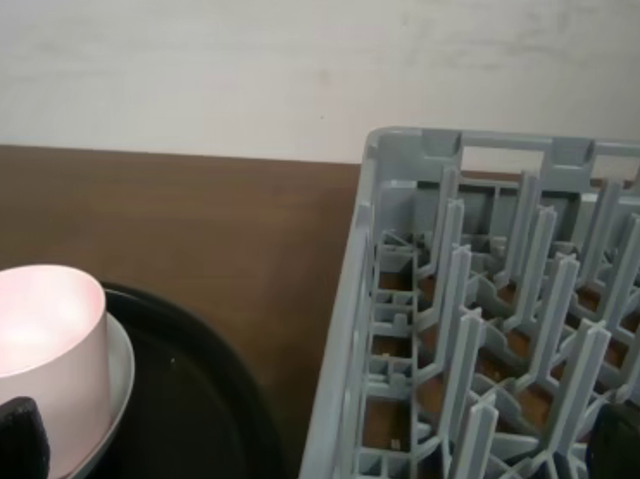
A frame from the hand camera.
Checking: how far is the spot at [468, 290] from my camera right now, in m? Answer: Approx. 0.388 m.
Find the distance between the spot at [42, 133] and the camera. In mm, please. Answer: Approx. 649 mm.
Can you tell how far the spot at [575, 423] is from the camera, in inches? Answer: Approx. 10.5 in.
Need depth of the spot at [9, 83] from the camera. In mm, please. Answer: Approx. 622 mm.
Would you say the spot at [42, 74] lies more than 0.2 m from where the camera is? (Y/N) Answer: Y.
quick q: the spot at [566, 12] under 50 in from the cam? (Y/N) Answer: Y.
